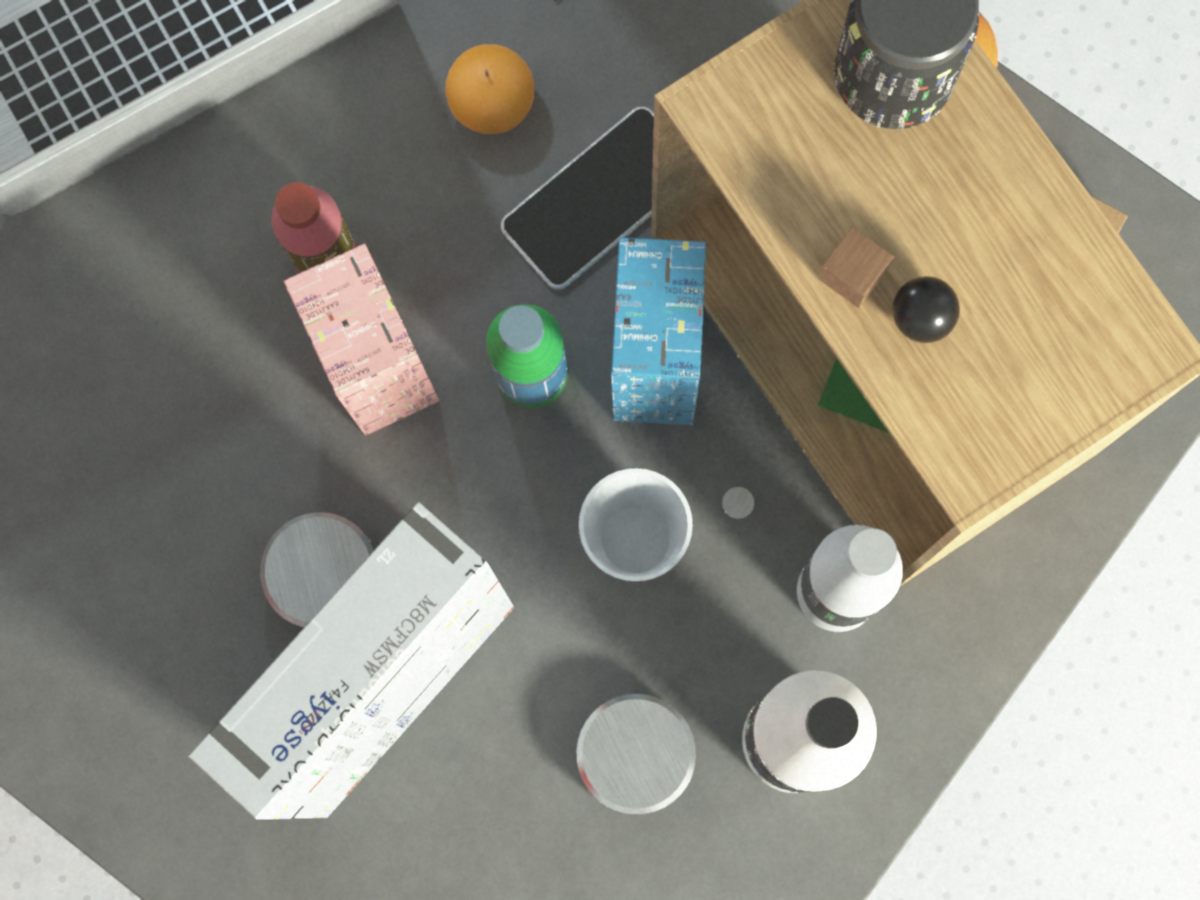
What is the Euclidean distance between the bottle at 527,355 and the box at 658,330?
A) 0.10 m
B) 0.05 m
A
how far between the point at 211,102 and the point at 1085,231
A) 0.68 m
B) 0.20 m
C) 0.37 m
A
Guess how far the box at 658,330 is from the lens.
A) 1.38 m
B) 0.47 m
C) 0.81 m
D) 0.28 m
A
